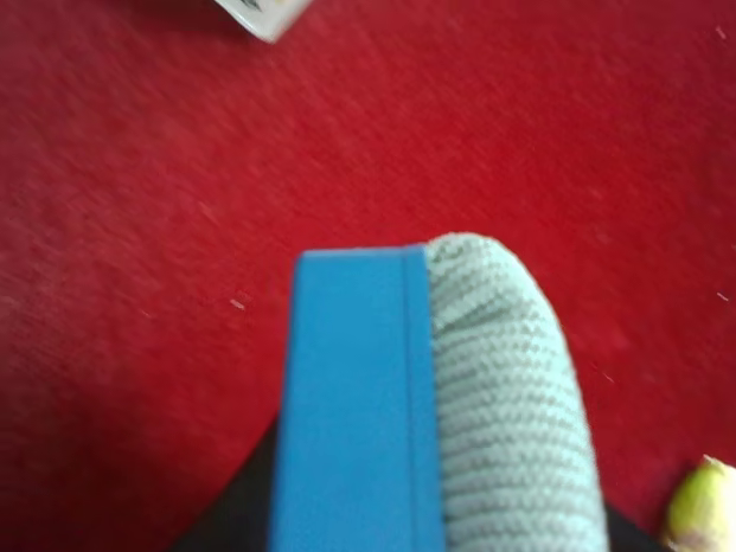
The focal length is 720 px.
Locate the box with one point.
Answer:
[257, 8]

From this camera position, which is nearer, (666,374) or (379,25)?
(379,25)

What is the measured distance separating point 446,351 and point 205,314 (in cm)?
10.5

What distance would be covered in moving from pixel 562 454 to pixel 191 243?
0.395 ft

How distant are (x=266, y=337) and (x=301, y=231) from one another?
0.028m

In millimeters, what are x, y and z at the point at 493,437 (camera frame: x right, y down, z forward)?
(13, 16, 73)

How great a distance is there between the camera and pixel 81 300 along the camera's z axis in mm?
163

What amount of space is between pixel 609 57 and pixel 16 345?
186 millimetres

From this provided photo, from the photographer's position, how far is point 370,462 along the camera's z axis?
0.073 metres

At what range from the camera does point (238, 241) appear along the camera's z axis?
178 millimetres

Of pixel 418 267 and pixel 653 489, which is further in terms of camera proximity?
pixel 653 489

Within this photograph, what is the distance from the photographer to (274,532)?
0.071m

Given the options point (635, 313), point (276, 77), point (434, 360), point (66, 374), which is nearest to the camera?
point (434, 360)

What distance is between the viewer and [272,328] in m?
0.180

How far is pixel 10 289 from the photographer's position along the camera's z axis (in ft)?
0.516

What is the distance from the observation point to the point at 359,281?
0.280ft

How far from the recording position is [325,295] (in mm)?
84

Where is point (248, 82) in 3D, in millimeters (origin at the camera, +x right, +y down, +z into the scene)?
(-30, -48, 180)
